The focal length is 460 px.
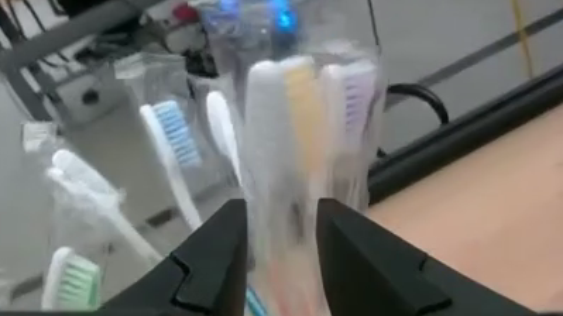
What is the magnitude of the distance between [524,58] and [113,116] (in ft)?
6.375

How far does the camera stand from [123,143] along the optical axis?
7.147ft

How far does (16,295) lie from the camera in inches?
62.41

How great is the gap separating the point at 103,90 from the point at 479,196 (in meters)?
2.731

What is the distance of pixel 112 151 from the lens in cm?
215.1

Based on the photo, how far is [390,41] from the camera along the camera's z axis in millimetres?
2195

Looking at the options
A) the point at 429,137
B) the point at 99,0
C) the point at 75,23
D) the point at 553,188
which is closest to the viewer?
the point at 553,188

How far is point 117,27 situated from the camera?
8.114ft

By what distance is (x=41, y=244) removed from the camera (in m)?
1.756

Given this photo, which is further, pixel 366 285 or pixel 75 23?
pixel 75 23

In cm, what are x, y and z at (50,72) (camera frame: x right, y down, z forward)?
(-140.1, -51.6, 261.8)

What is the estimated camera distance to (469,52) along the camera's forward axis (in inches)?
76.44

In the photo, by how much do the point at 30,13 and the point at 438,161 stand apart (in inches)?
114.72

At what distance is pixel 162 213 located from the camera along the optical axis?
67.03 inches

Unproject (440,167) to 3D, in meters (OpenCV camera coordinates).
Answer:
(0.117, 0.006, 0.353)

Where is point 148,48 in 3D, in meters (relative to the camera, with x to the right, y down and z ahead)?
(-0.787, -0.648, 2.618)

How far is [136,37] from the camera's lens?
2.534m

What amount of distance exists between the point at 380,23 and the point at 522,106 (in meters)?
2.127

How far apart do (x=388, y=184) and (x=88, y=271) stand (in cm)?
24.1

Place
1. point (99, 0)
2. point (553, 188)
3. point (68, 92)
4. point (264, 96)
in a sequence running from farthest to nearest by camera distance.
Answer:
point (68, 92) > point (99, 0) > point (553, 188) > point (264, 96)

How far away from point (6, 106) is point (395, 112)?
8.703 ft

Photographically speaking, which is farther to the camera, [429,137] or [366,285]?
[429,137]

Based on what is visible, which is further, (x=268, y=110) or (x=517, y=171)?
(x=517, y=171)
